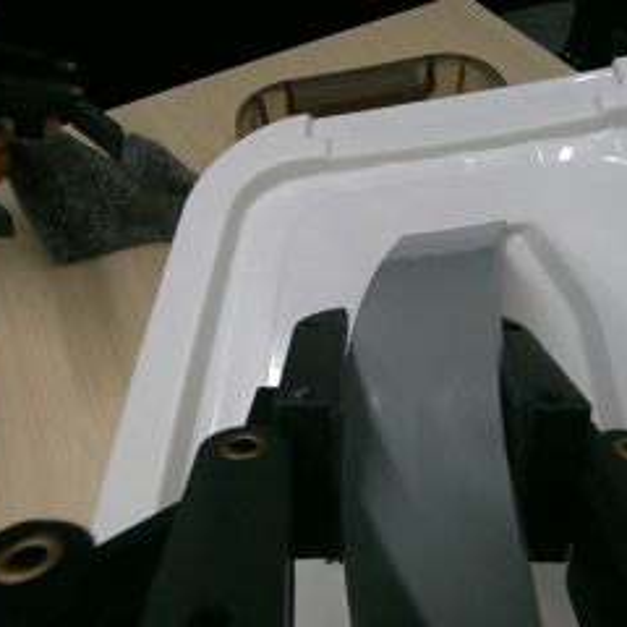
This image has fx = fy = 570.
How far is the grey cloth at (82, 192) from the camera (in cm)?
42.4
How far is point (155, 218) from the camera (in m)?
0.45
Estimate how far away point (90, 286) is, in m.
0.44
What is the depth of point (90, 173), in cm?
43.1
